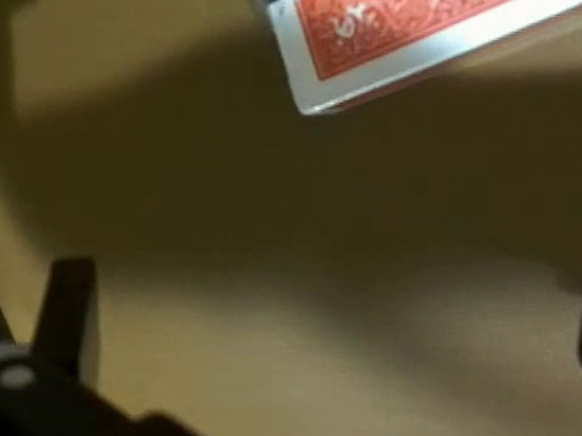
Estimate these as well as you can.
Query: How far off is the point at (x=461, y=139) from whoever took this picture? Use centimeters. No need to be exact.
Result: 24 centimeters.
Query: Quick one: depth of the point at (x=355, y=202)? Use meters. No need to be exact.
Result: 0.26 meters.
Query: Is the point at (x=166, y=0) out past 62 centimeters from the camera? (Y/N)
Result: N.
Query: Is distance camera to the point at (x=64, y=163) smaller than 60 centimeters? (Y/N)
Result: Y.
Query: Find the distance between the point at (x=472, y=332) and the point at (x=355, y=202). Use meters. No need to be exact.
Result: 0.05 meters.
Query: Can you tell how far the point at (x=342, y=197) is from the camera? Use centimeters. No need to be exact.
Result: 27 centimeters.
